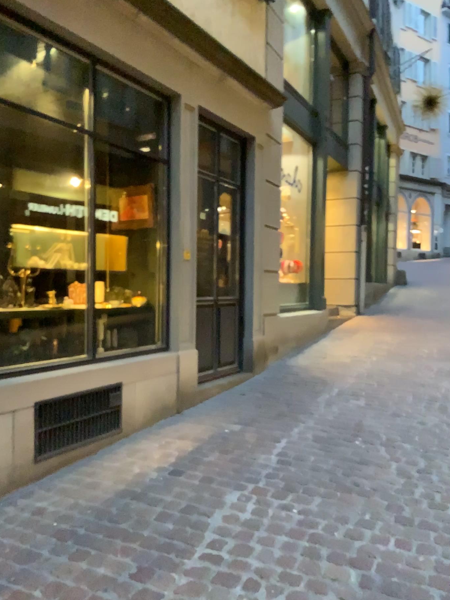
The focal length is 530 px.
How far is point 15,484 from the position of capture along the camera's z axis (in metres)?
2.84

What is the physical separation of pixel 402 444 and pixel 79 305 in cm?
227

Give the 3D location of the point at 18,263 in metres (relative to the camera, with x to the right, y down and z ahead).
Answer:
(-1.32, -0.23, 3.38)

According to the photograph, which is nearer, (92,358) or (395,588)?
(395,588)

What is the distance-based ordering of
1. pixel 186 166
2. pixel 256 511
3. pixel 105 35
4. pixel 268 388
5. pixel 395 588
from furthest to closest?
pixel 268 388, pixel 186 166, pixel 105 35, pixel 256 511, pixel 395 588

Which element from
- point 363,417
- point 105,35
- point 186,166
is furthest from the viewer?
point 186,166

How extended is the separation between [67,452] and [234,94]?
133 inches

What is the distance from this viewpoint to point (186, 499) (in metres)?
2.72

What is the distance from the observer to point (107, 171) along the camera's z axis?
441cm

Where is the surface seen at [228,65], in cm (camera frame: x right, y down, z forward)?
(3, -202, 459)

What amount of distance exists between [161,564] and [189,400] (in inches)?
87.8

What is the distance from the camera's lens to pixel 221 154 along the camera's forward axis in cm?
474

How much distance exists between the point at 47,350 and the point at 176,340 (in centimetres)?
113

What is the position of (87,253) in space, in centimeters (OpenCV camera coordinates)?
(-91, -30, 351)

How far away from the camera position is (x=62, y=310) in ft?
12.0

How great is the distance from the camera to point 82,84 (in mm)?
3447

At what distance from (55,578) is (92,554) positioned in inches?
7.6

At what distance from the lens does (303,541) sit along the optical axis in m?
2.34

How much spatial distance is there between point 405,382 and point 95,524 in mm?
3301

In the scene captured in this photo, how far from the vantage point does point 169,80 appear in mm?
4028

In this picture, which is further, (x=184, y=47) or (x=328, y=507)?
(x=184, y=47)

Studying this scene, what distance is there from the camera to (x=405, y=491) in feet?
9.20

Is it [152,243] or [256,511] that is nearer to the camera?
[256,511]
